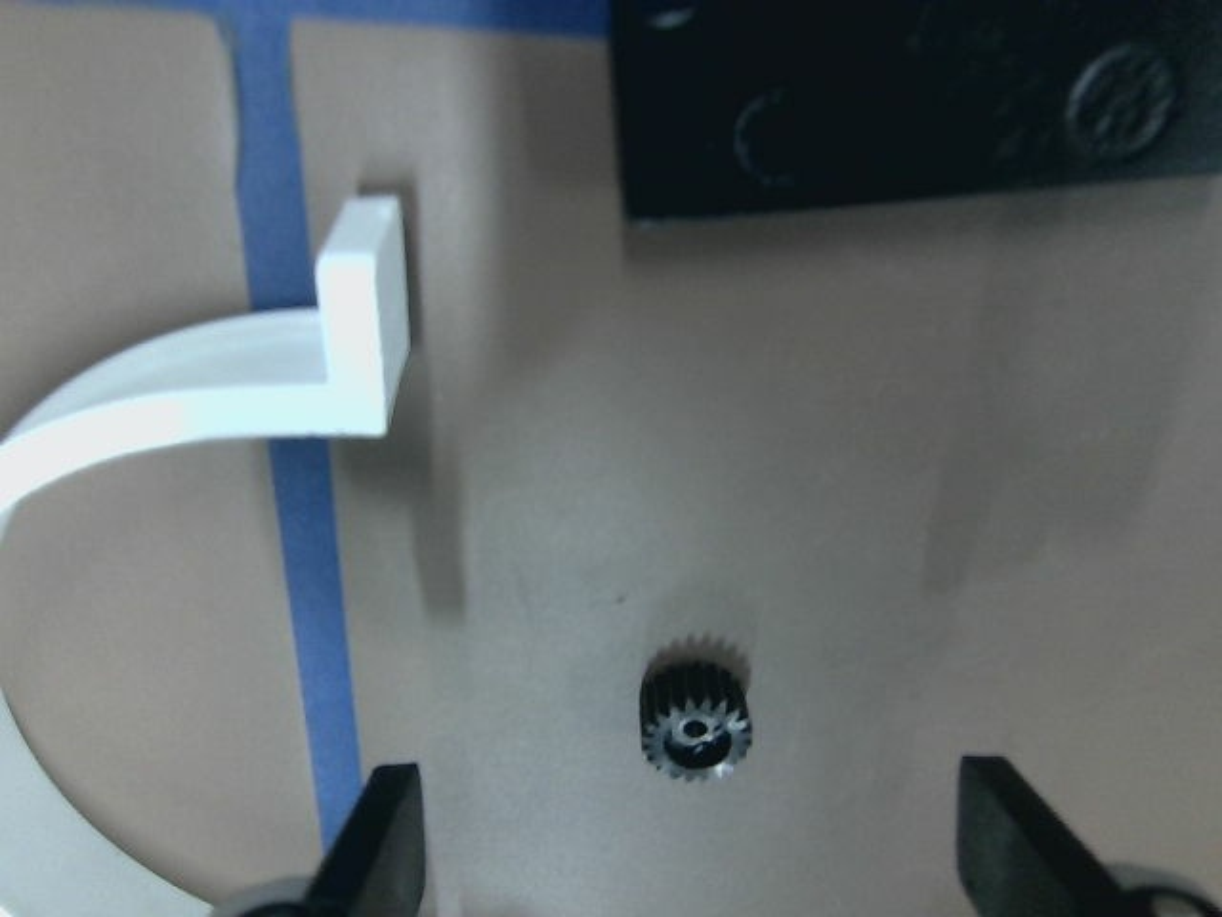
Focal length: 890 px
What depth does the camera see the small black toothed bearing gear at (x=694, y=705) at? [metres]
About 0.169 m
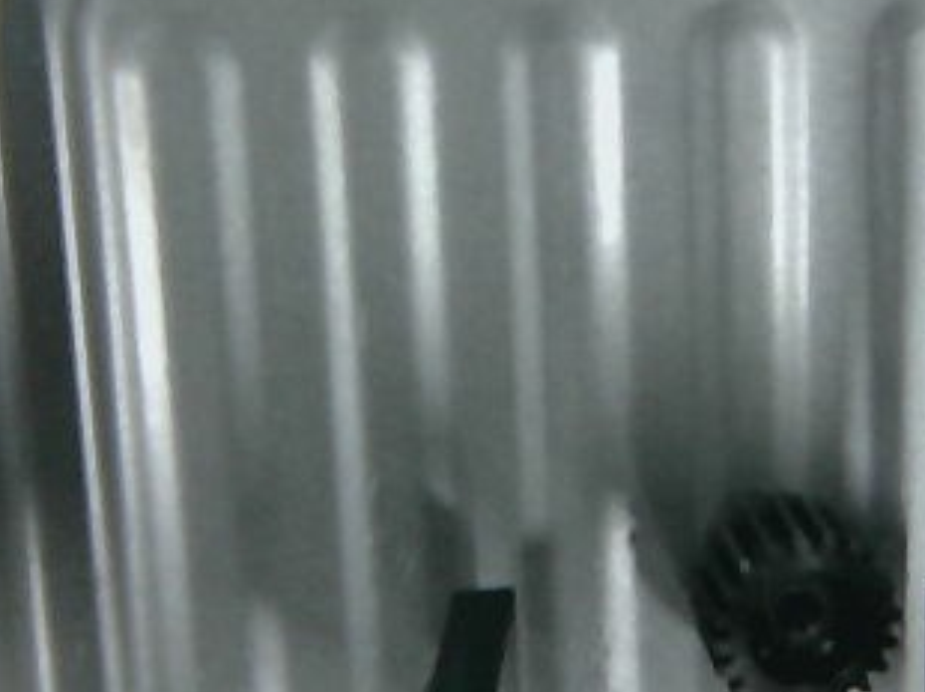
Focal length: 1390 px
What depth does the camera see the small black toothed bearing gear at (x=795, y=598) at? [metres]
About 0.149 m
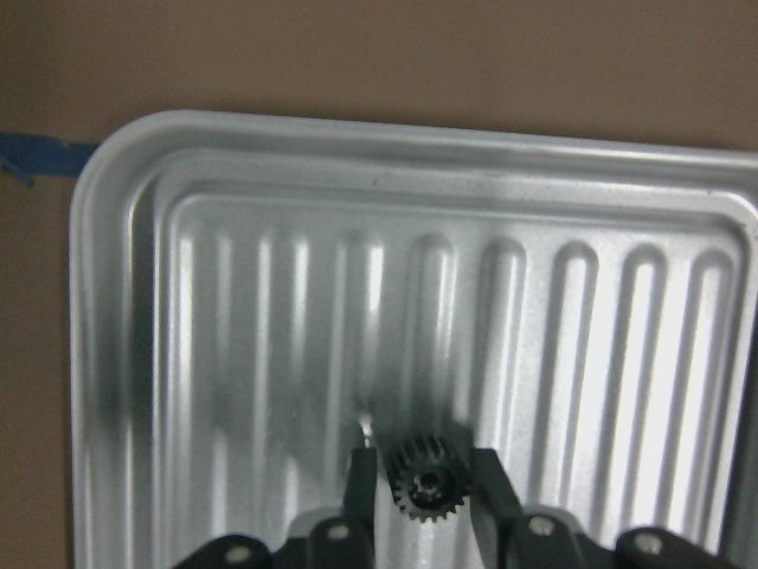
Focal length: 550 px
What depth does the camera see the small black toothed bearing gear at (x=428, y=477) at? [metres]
About 0.148 m
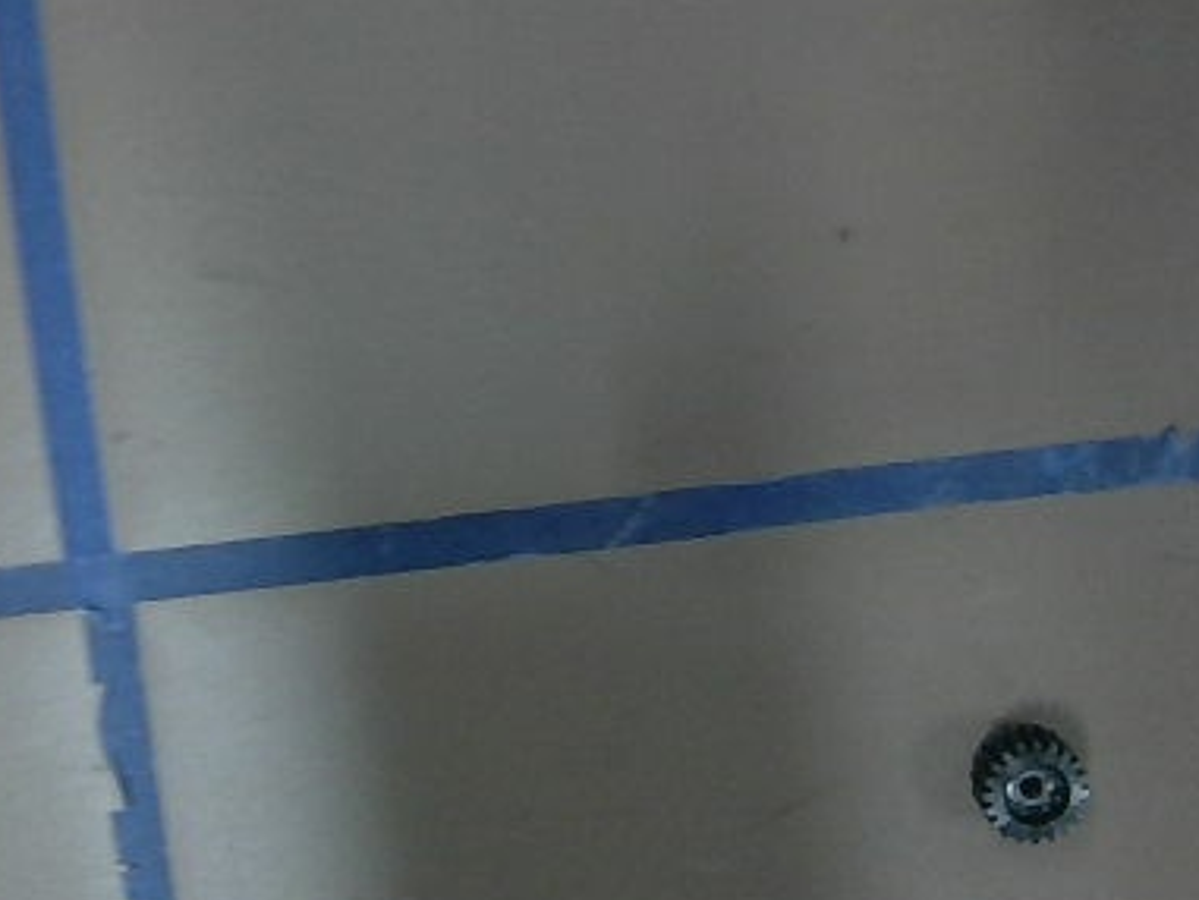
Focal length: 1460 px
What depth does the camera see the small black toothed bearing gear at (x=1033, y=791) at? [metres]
About 0.295 m
